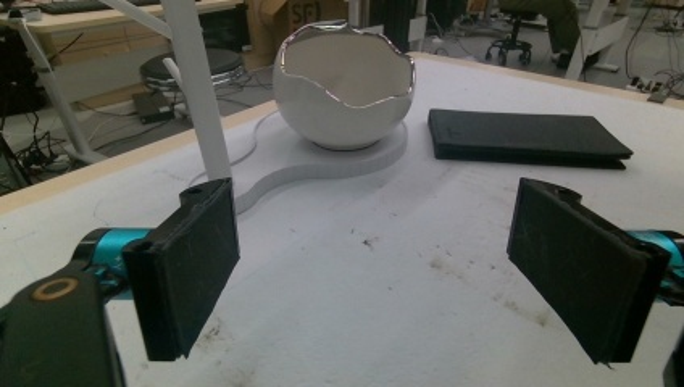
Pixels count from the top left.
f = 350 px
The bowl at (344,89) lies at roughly 38.6 cm from the camera.
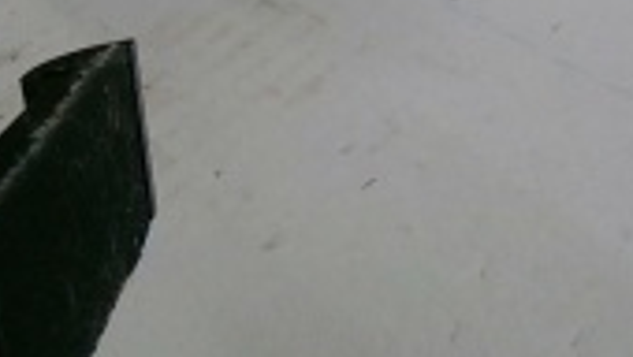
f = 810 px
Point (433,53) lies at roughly 25.8 cm from the camera.
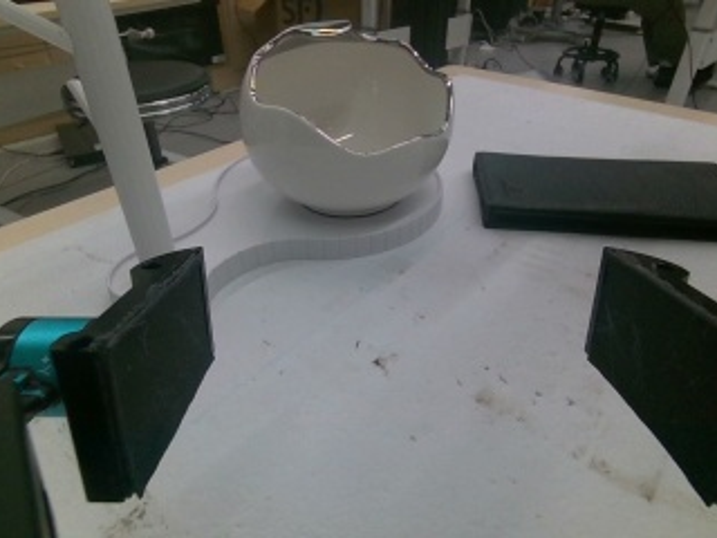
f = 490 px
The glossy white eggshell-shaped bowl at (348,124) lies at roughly 36.0 cm from the camera.
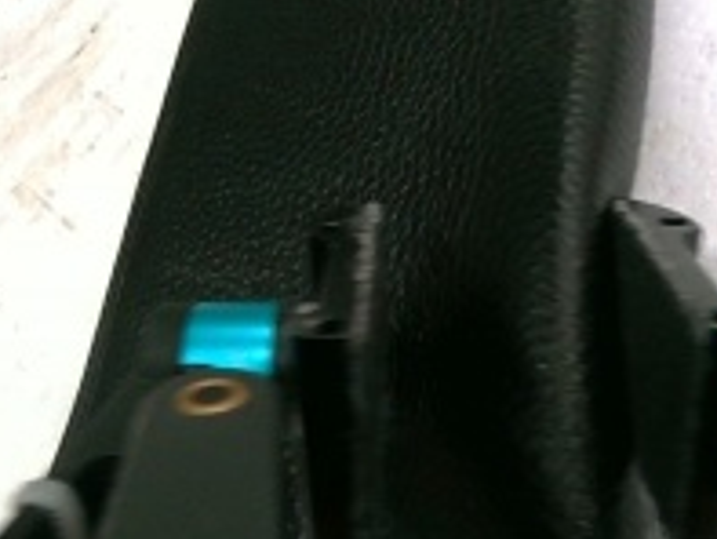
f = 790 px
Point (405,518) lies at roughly 8.9 cm from the camera.
